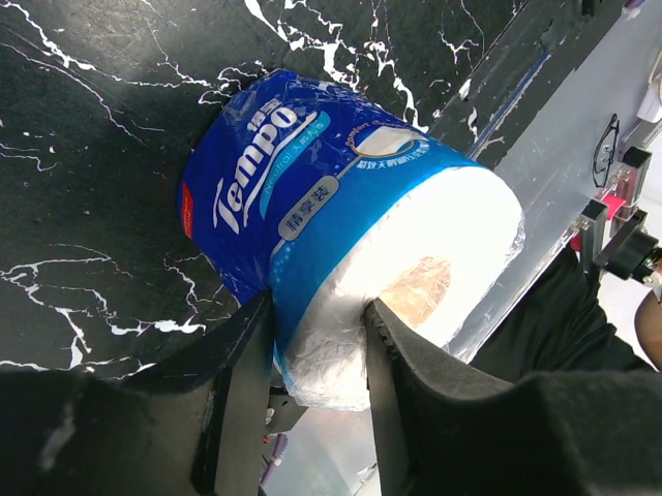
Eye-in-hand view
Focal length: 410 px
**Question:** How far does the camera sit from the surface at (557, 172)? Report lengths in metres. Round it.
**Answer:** 0.50 m

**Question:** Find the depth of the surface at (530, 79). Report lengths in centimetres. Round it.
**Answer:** 33 cm

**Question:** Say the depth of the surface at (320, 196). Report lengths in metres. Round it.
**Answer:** 0.13 m

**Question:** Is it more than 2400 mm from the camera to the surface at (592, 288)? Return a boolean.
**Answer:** False

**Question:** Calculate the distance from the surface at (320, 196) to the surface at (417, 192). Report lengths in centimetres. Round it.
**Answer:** 3 cm

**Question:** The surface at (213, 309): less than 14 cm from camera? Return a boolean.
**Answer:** False

